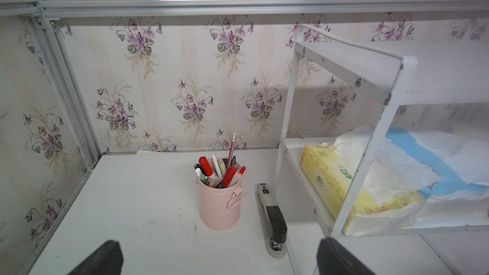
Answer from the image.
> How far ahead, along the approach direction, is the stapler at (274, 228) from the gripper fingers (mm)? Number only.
198
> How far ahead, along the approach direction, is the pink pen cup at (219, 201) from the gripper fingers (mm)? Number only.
230
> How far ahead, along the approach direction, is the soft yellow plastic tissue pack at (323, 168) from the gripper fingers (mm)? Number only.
167
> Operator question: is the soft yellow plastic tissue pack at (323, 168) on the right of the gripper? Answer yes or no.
Yes
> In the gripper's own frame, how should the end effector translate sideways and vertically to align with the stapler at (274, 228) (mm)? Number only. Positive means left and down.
(-97, 227)
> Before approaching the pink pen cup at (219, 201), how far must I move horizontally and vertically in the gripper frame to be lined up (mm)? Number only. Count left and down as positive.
(3, 197)
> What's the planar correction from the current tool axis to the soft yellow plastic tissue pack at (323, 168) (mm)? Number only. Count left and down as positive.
(-139, 80)
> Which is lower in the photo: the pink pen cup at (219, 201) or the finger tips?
The finger tips
